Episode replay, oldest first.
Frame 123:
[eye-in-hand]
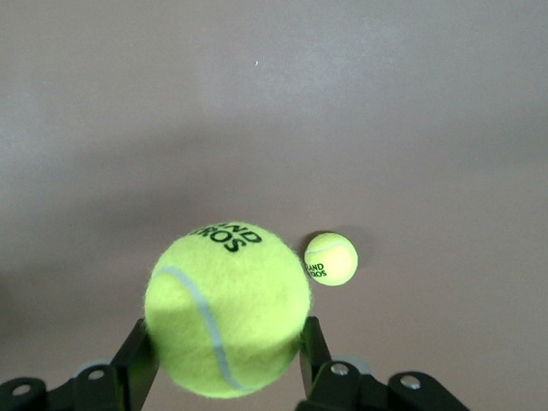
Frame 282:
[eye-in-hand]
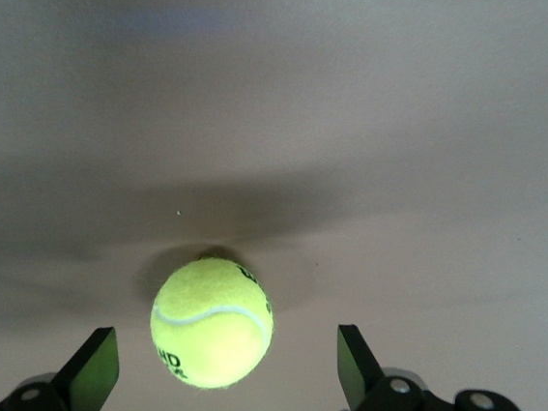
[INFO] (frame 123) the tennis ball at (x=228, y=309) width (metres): 0.064
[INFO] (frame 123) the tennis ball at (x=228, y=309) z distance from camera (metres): 0.129
